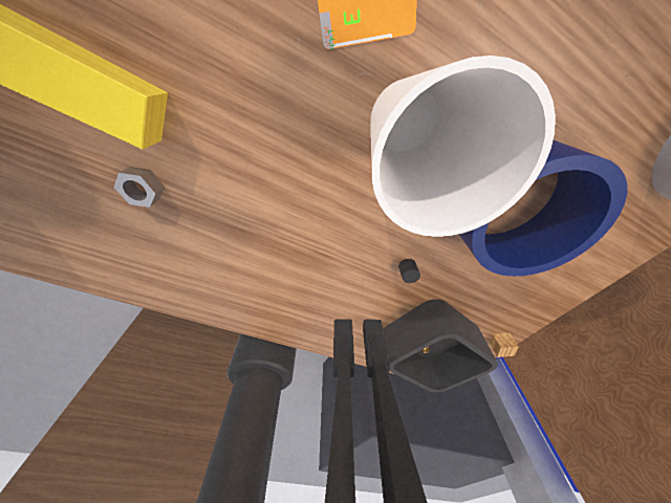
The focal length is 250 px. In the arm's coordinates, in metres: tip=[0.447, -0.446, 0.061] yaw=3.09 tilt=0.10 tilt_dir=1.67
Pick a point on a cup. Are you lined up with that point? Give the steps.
Cup: pixel (459, 144)
Spot straight below the gripper: (349, 226)
Offset right in the picture ≈ 0.060 m
Offset up in the picture ≈ 0.079 m
Picture right, in the arm's axes = (cos(yaw), sin(yaw)) = (cos(3.09), sin(3.09)) = (-0.999, 0.052)
Picture up, in the arm's axes = (-sin(yaw), cos(yaw)) = (-0.052, -0.999)
Move = offset right · picture right + offset up · picture up = 0.060 · (-0.999, 0.052) + 0.079 · (-0.052, -0.999) = (-0.064, -0.076) m
Goal = tip + move = (0.447, -0.446) + (-0.064, -0.076) = (0.383, -0.522) m
Length of the move = √((-0.064)² + (-0.076)²) = 0.099 m
Lined up (within 0.02 m)? 0.099 ≥ 0.02, so no
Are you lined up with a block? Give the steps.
Block: pixel (79, 82)
Spot straight below the gripper: (349, 226)
Offset right in the picture ≈ -0.155 m
Offset up in the picture ≈ 0.111 m
Picture right, in the arm's axes = (cos(yaw), sin(yaw)) = (cos(3.09), sin(3.09)) = (-0.999, 0.052)
Picture up, in the arm's axes = (-sin(yaw), cos(yaw)) = (-0.052, -0.999)
Move = offset right · picture right + offset up · picture up = -0.155 · (-0.999, 0.052) + 0.111 · (-0.052, -0.999) = (0.149, -0.119) m
Goal = tip + move = (0.447, -0.446) + (0.149, -0.119) = (0.596, -0.565) m
Length of the move = √(0.149² + (-0.119)²) = 0.191 m
Lined up (within 0.02 m)? 0.191 ≥ 0.02, so no
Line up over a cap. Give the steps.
Cap: pixel (409, 270)
Spot straight below the gripper: (349, 226)
Offset right in the picture ≈ 0.056 m
Offset up in the picture ≈ -0.038 m
Picture right, in the arm's axes = (cos(yaw), sin(yaw)) = (cos(3.09), sin(3.09)) = (-0.999, 0.052)
Picture up, in the arm's axes = (-sin(yaw), cos(yaw)) = (-0.052, -0.999)
Move = offset right · picture right + offset up · picture up = 0.056 · (-0.999, 0.052) + (-0.038) · (-0.052, -0.999) = (-0.054, 0.041) m
Goal = tip + move = (0.447, -0.446) + (-0.054, 0.041) = (0.393, -0.405) m
Length of the move = √((-0.054)² + 0.041²) = 0.068 m
Lined up before moving (within 0.02 m)? 0.068 ≥ 0.02, so no
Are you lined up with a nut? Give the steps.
Nut: pixel (134, 191)
Spot straight below the gripper: (349, 226)
Offset right in the picture ≈ -0.171 m
Offset up in the picture ≈ 0.038 m
Picture right, in the arm's axes = (cos(yaw), sin(yaw)) = (cos(3.09), sin(3.09)) = (-0.999, 0.052)
Picture up, in the arm's axes = (-sin(yaw), cos(yaw)) = (-0.052, -0.999)
Move = offset right · picture right + offset up · picture up = -0.171 · (-0.999, 0.052) + 0.038 · (-0.052, -0.999) = (0.169, -0.047) m
Goal = tip + move = (0.447, -0.446) + (0.169, -0.047) = (0.616, -0.493) m
Length of the move = √(0.169² + (-0.047)²) = 0.175 m
Lined up (within 0.02 m)? 0.175 ≥ 0.02, so no
